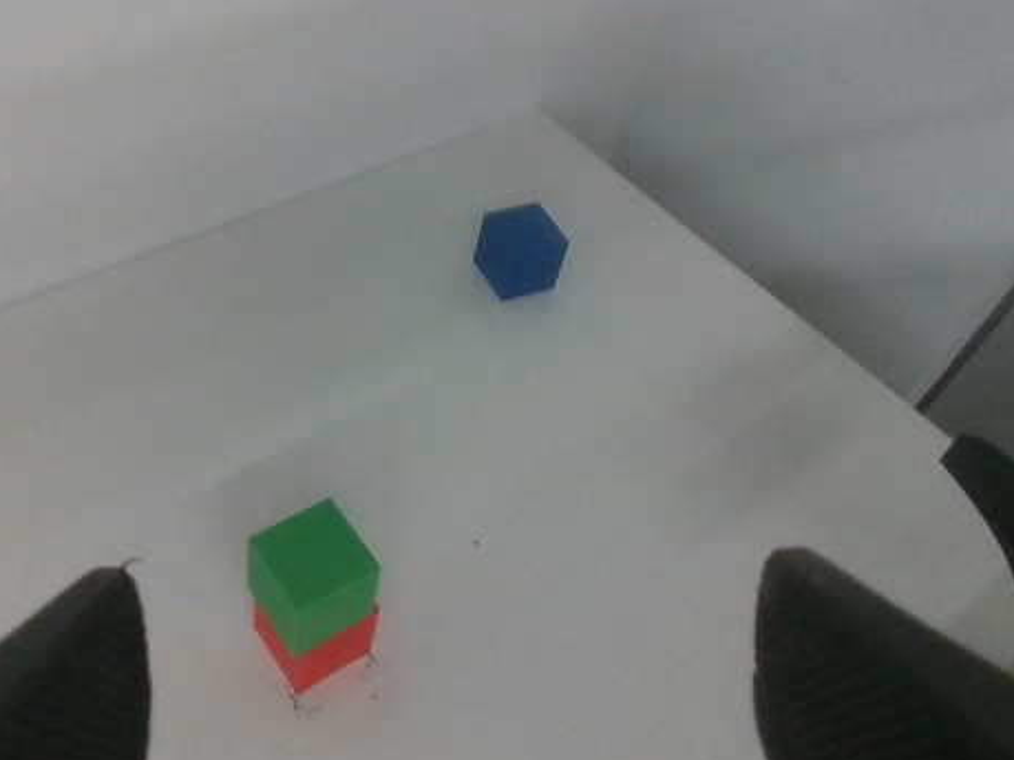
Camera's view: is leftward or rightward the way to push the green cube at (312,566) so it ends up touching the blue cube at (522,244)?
rightward

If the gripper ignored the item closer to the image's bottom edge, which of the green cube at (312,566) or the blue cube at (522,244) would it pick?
the blue cube

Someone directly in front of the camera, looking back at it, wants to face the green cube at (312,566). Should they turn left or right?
right

